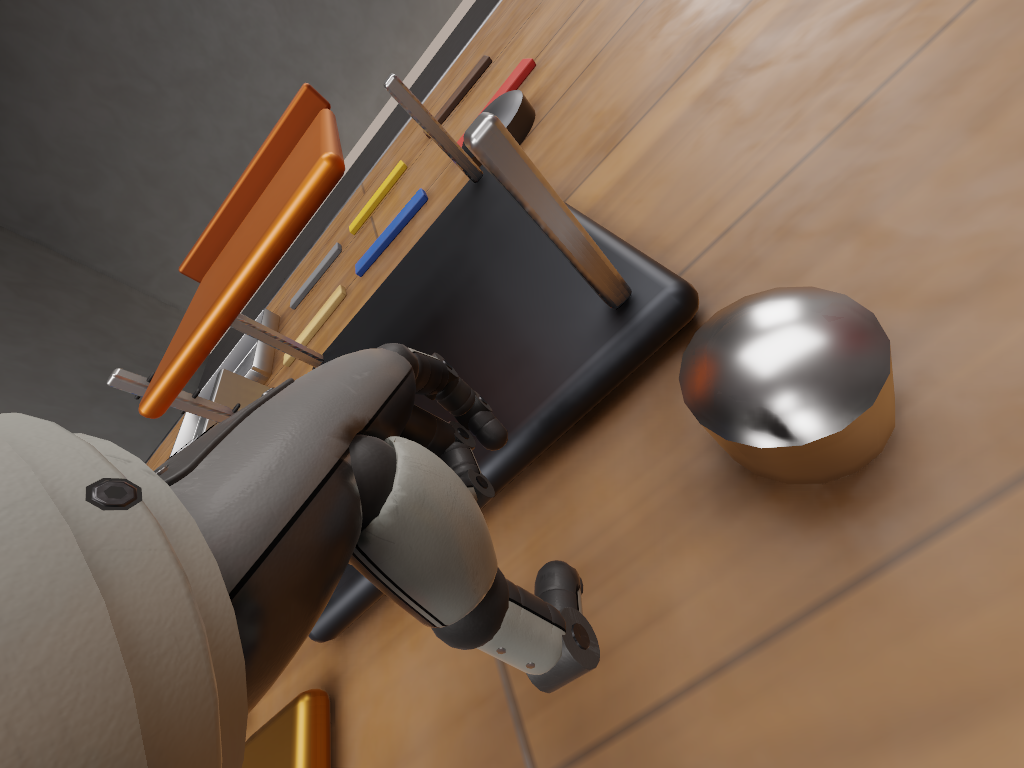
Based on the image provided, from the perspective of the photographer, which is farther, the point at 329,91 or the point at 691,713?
the point at 329,91

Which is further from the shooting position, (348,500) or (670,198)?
(670,198)

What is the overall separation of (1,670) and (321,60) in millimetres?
7691

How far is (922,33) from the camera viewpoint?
17.2cm

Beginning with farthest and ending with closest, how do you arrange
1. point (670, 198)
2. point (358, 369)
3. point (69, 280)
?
1. point (69, 280)
2. point (670, 198)
3. point (358, 369)

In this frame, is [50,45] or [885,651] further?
[50,45]

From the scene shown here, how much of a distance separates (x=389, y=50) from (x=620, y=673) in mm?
7725

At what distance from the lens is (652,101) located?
10.88 inches

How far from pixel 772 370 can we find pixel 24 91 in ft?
27.751

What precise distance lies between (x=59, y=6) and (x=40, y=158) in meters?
1.808

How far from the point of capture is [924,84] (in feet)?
0.532

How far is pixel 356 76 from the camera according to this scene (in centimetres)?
592.6

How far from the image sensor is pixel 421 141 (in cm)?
61.7

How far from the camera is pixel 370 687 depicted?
0.212m

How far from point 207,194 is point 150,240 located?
1.151 metres

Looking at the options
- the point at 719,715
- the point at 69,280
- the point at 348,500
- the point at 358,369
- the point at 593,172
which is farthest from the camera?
the point at 69,280

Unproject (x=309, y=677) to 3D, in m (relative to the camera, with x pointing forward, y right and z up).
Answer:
(0.247, -0.121, -0.176)

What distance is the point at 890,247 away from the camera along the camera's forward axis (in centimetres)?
14.5

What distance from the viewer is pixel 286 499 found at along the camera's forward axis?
2.26 inches

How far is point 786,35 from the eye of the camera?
222mm

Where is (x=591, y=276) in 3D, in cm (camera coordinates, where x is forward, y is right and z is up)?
(16.8, 3.2, 4.4)

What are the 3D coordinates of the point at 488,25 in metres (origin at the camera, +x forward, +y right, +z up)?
(0.660, -0.038, 0.574)

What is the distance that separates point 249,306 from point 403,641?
733.8 cm
